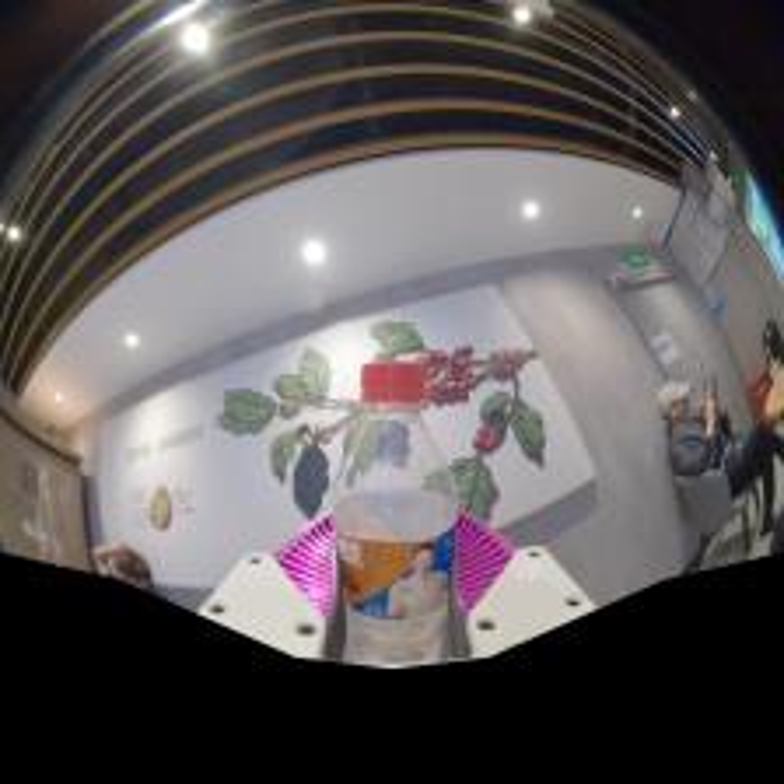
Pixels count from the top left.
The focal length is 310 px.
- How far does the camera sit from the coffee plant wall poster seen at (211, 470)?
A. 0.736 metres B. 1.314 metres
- B.
